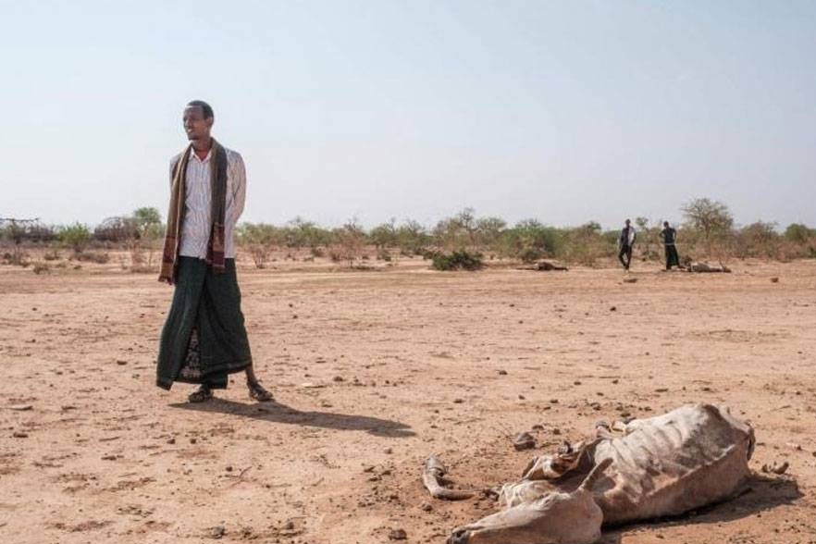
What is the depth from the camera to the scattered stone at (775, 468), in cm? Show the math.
Edge pixels: (761, 469), (789, 467)
True size parallel to the image plane: about 13.9 cm
Apparent size = sqrt((789 - 761)^2 + (469 - 467)^2) = 28 px
Focal length: about 960 px
Distance from the camera = focal length * true size / apparent size = 960 * 13.9 / 28 = 476.6 cm
